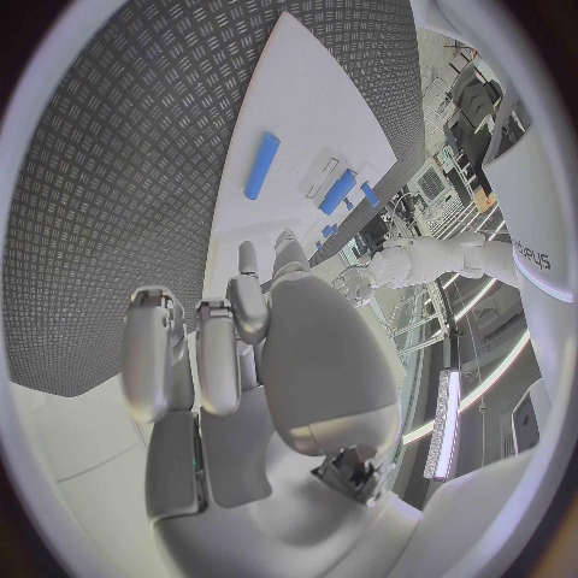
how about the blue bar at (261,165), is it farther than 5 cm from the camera yes
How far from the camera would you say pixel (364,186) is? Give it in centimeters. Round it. 27 cm
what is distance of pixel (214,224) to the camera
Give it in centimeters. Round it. 17 cm
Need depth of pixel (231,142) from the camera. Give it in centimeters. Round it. 10 cm
